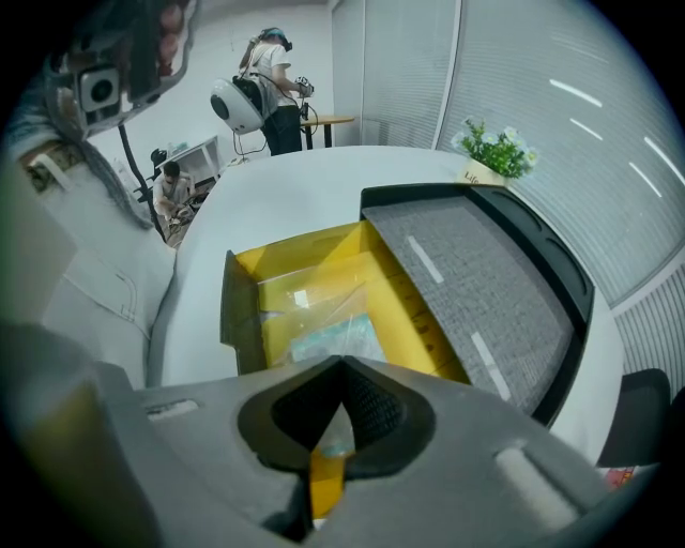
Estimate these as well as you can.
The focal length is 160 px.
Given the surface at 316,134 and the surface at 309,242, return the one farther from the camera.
surface at 316,134

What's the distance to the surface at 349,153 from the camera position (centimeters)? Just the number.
42.7

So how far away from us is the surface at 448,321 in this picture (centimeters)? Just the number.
8.1

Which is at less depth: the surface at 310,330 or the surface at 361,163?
surface at 310,330

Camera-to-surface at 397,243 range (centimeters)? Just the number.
11.5

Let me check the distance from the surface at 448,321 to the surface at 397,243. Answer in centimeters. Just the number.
6.4

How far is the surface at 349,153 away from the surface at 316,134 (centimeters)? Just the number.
276.9

